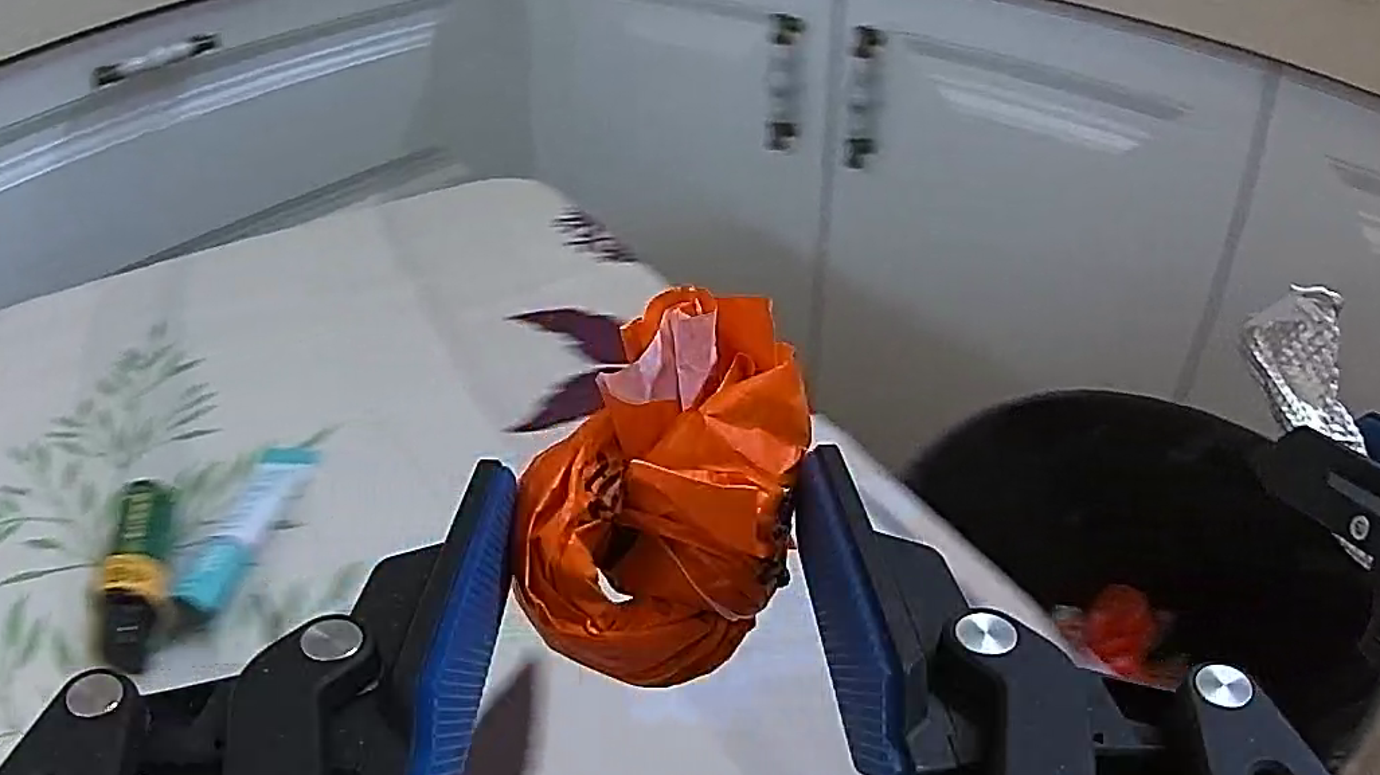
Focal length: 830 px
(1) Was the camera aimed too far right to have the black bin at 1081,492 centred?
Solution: No
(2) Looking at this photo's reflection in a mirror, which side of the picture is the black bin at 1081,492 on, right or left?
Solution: Left
